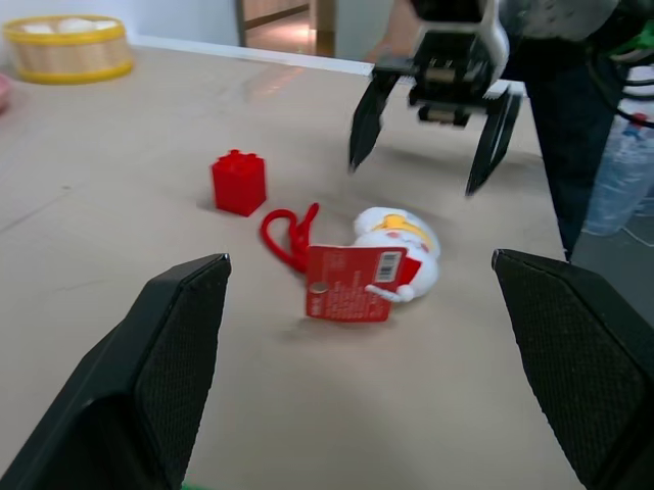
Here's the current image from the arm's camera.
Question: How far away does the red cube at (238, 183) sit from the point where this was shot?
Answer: Roughly 296 mm.

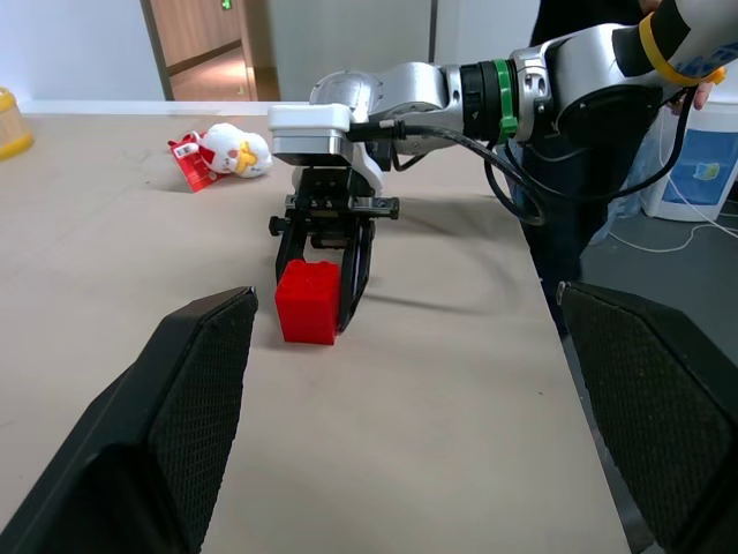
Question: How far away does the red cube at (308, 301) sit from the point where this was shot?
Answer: Roughly 251 mm.

